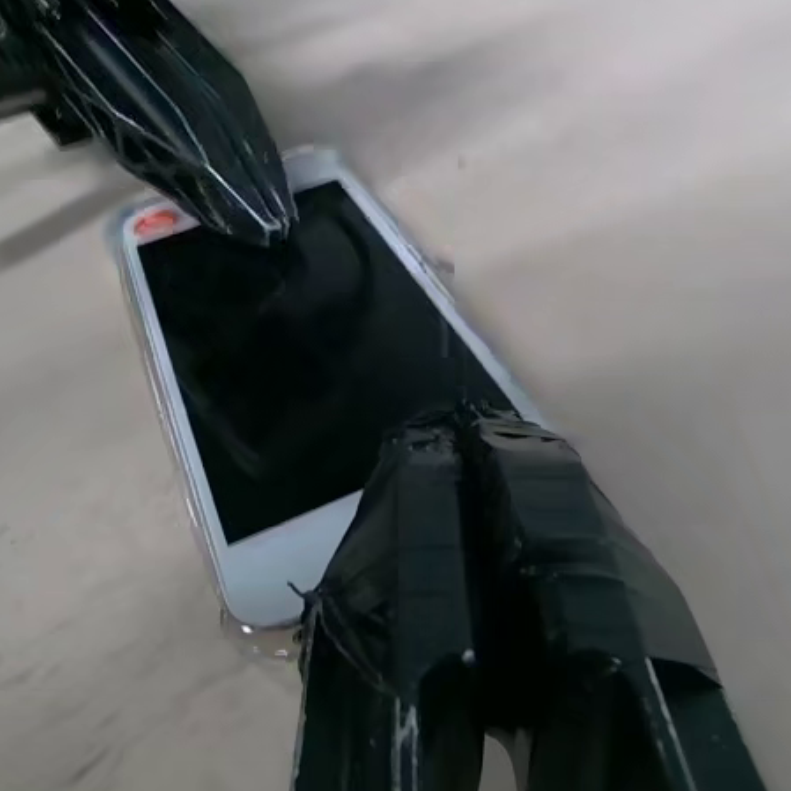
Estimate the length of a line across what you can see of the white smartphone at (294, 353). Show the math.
Real span ≈ 6.0 cm
Opposite edges: (171, 445), (423, 259)
Apparent span = √((423 − 171)² + (445 − 259)²) = 313 px
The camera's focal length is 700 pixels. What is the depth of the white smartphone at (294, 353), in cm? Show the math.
Distance = focal length × real span ÷ apparent span = 700 × 6.0 ÷ 313 = 13.4 cm
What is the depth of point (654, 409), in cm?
11.1
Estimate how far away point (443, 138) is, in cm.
16.7
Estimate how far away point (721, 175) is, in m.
0.145
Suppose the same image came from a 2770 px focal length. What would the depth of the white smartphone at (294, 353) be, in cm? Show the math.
Distance = focal length × real span ÷ apparent span = 2770 × 6.0 ÷ 313 = 53.1 cm
